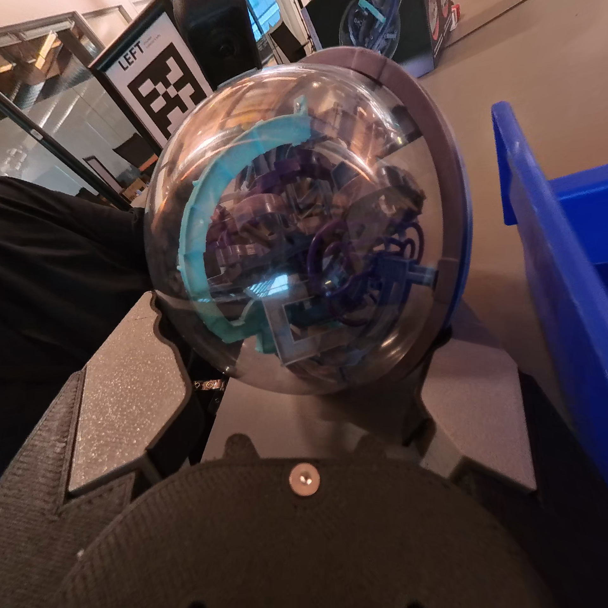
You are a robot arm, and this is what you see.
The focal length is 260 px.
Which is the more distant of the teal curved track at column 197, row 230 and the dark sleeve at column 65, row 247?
The dark sleeve, by depth.

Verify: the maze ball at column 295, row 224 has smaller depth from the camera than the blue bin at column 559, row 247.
Nope.

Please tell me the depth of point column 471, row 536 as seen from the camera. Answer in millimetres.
About 43 millimetres from the camera.

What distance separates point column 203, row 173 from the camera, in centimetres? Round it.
The depth is 9 centimetres.

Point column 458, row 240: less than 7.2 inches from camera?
Yep.

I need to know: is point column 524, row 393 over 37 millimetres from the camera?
Yep.

